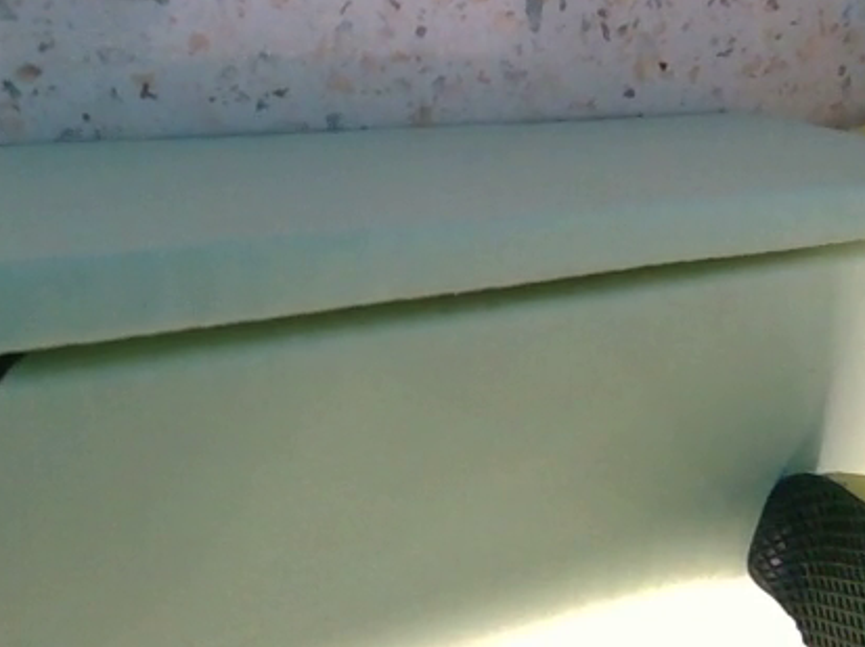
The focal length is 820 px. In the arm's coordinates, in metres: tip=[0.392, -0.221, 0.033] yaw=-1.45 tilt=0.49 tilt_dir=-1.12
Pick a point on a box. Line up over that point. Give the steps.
Box: at (403, 419)
Spot straight below the gripper: (417, 514)
Offset right in the picture ≈ -0.008 m
Offset up in the picture ≈ 0.024 m
Picture right, in the arm's axes = (cos(yaw), sin(yaw)) = (cos(-1.45), sin(-1.45)) = (0.121, -0.993)
Picture up, in the arm's axes = (-sin(yaw), cos(yaw)) = (0.993, 0.121)
Move = offset right · picture right + offset up · picture up = -0.008 · (0.121, -0.993) + 0.024 · (0.993, 0.121) = (0.023, 0.011) m
Target = tip + move = (0.392, -0.221) + (0.023, 0.011) = (0.415, -0.210) m
Distance to move = √(0.023² + 0.011²) = 0.025 m
Lined up to begin with (within 0.02 m)? 0.025 ≥ 0.02, so no
